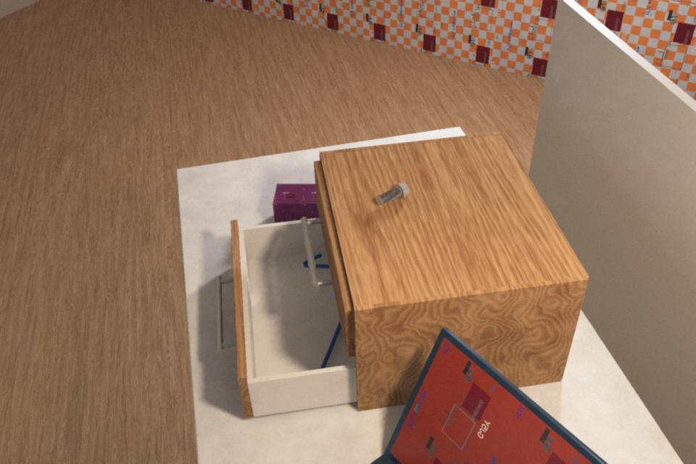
depth of the bolt at (x=394, y=193)
around 108.3 cm
Report the depth value at the spot at pixel (x=175, y=244).
around 253.6 cm
Who is nearer to the camera, the spot at pixel (x=443, y=297) or the spot at pixel (x=25, y=439)?
the spot at pixel (x=443, y=297)
Estimate depth: the spot at pixel (x=307, y=317).
around 120.1 cm
Could you estimate how far the spot at pixel (x=495, y=185) is from the camera?
around 112.1 cm
The spot at pixel (x=520, y=220) — depth?
around 105.2 cm
